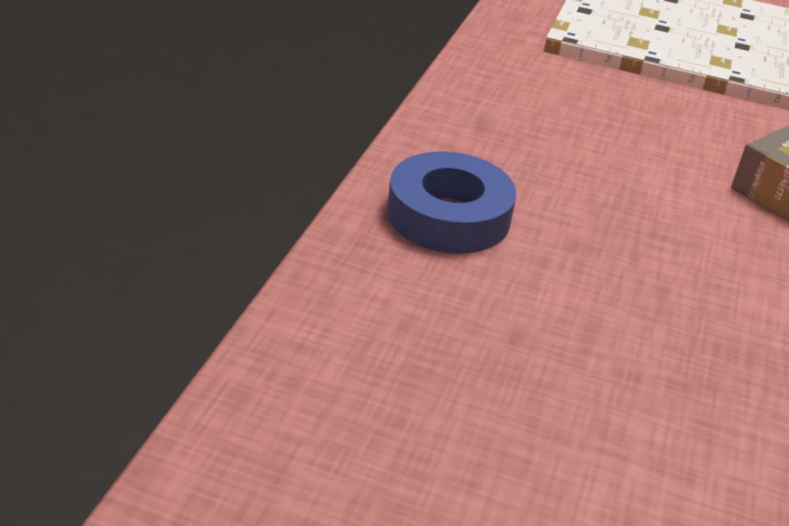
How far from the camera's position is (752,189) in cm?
57.8

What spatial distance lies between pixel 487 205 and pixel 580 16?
0.27 meters

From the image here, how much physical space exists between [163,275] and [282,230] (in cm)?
21.8

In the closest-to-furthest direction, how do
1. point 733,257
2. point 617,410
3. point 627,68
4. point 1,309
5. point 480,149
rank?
1. point 617,410
2. point 733,257
3. point 480,149
4. point 627,68
5. point 1,309

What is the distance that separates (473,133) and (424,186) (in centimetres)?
8.5

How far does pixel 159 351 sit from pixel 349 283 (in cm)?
102.4

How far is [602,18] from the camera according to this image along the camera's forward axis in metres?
0.73

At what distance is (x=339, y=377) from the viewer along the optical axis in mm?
438

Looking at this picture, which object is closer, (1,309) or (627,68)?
(627,68)

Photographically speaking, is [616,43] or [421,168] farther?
[616,43]

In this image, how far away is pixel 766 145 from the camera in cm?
57.1

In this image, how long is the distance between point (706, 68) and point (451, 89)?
0.17 m

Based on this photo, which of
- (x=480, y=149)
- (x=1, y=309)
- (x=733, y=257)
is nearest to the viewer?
(x=733, y=257)

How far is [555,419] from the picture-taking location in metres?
0.43

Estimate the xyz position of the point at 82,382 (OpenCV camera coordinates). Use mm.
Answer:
(-415, 159, 1396)

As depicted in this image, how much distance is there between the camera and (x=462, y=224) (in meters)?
0.50

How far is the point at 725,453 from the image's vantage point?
0.42m

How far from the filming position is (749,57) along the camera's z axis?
70.4 cm

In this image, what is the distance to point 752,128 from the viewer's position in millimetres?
647

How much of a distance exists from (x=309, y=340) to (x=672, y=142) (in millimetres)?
284

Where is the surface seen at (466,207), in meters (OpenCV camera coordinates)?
(0.035, -0.027, 0.513)

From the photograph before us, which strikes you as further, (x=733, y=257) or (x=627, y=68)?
(x=627, y=68)

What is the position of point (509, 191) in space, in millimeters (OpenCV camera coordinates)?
(58, -36, 529)
